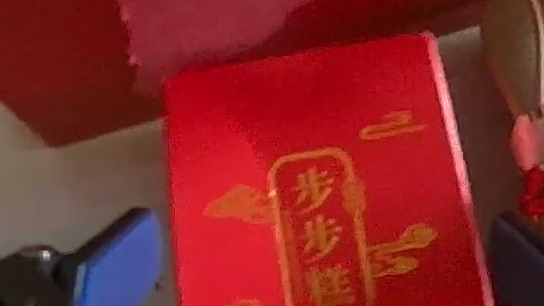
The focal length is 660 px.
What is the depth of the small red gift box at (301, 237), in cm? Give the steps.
True span ≈ 7.9 cm
Edge pixels: (173, 256), (471, 214)
Span in pixels = √((471 − 173)² + (256 − 214)²) = 301 px
Depth = focal length × true span / span in pixels = 660 × 7.9 / 301 = 17.3 cm
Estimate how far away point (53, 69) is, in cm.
16.9
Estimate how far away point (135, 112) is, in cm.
20.7
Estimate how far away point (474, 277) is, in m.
0.158
